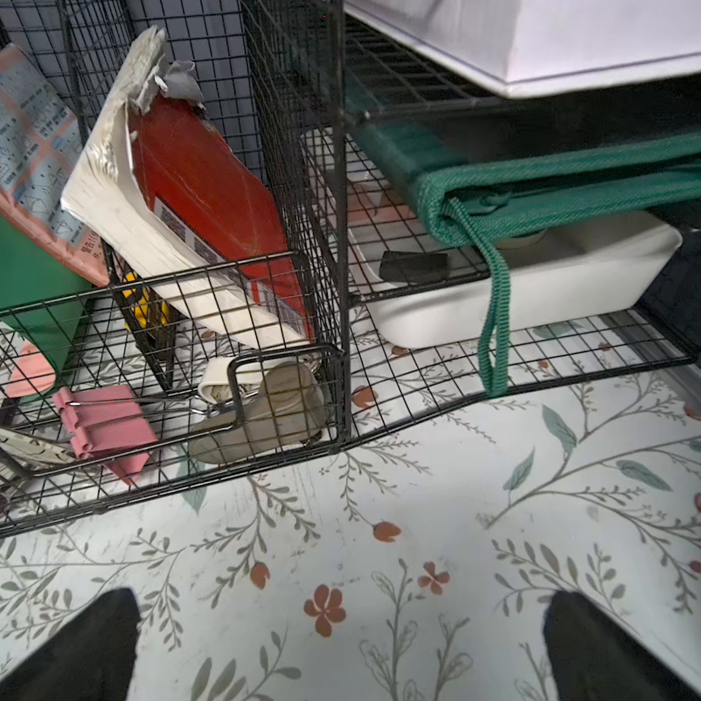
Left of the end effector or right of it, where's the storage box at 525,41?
Right, as far as I can tell.
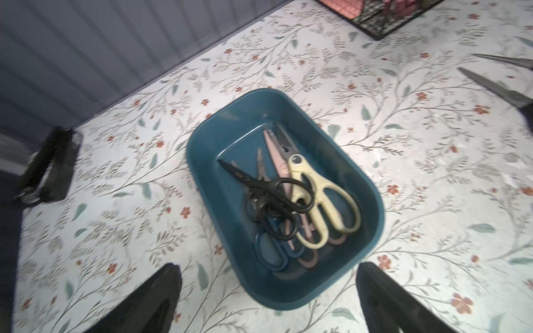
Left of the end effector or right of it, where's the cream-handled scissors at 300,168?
Right, as far as I can tell.
